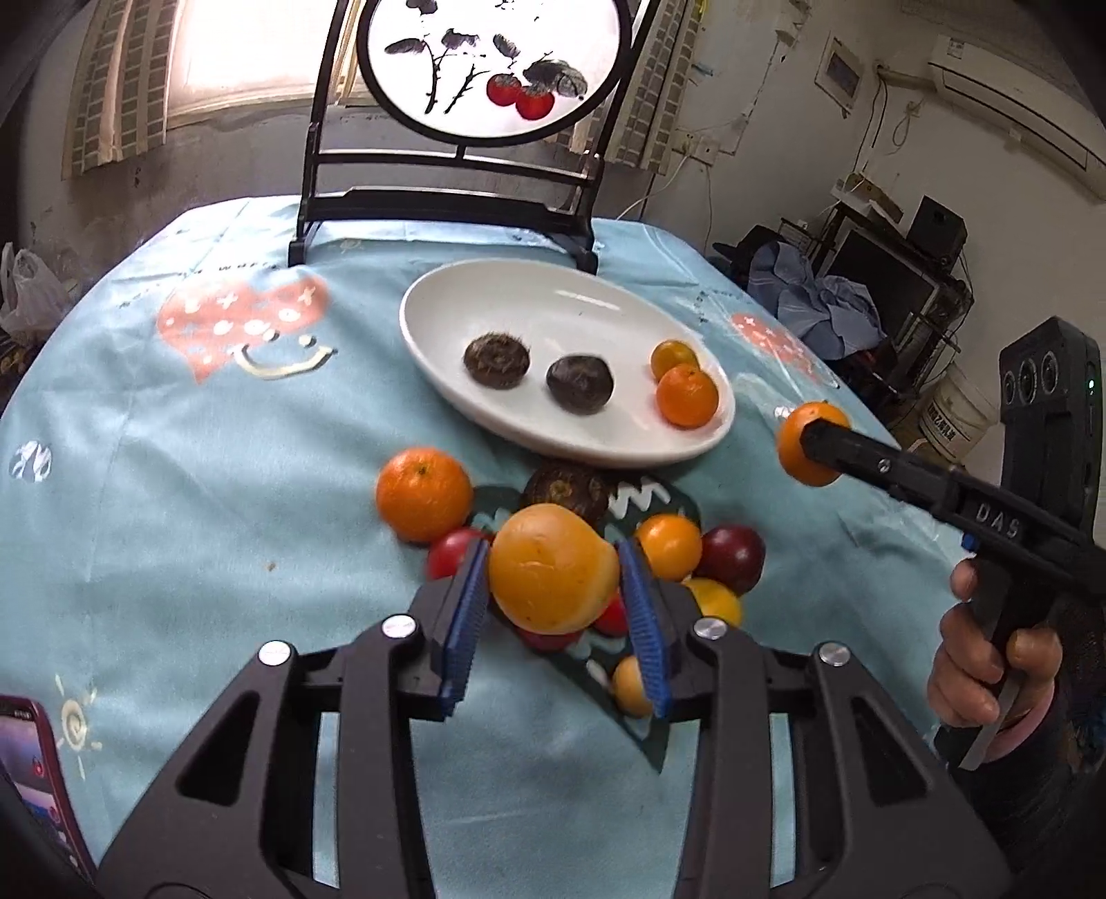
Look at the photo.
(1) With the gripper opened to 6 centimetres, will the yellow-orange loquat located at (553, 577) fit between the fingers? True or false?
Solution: True.
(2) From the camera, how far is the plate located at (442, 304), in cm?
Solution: Roughly 31.1 centimetres from the viewpoint.
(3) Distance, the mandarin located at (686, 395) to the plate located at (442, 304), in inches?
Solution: ~7.7 inches
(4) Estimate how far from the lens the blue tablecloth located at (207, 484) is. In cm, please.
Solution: Roughly 16.4 centimetres from the viewpoint.
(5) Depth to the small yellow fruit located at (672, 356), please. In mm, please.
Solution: The small yellow fruit located at (672, 356) sits about 319 millimetres away.
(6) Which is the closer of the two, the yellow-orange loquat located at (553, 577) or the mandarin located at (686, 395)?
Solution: The nearer one is the yellow-orange loquat.
